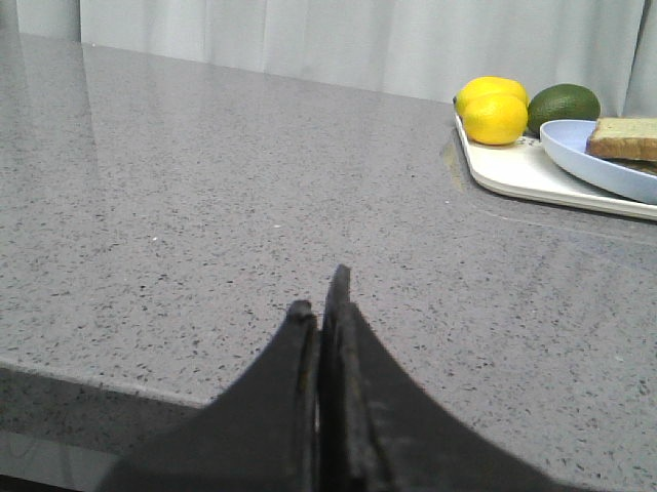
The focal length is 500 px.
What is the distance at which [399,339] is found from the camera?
239 mm

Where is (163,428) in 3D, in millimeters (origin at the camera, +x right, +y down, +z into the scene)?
(-63, 78, 193)

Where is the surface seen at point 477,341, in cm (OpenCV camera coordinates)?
(7.2, 5.8, 24.5)

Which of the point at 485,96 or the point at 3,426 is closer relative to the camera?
the point at 3,426

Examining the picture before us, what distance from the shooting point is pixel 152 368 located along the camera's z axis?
0.669 ft

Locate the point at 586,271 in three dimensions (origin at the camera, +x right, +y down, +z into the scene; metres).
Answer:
(0.164, 0.031, 0.324)

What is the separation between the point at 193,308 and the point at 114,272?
0.170ft

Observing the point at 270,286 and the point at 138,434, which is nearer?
the point at 138,434

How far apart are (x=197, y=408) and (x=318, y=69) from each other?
64.1 centimetres

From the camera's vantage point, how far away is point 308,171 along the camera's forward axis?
0.424m

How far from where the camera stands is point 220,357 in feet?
0.703

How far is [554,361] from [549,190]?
20.9 centimetres

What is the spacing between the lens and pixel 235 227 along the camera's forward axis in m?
0.320

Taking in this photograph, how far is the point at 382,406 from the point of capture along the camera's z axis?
75 millimetres

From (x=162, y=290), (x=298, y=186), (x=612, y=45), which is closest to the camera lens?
(x=162, y=290)

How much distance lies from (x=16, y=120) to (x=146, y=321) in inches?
12.74

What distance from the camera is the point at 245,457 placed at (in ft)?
0.195

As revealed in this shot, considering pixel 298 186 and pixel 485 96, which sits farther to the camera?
pixel 485 96

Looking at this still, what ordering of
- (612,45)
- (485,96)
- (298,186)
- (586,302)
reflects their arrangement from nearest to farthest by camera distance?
(586,302)
(298,186)
(485,96)
(612,45)

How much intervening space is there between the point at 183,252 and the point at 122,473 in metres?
0.238

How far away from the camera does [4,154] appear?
0.380 meters

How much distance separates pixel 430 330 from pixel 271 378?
0.583ft

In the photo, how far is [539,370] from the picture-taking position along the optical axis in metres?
0.232
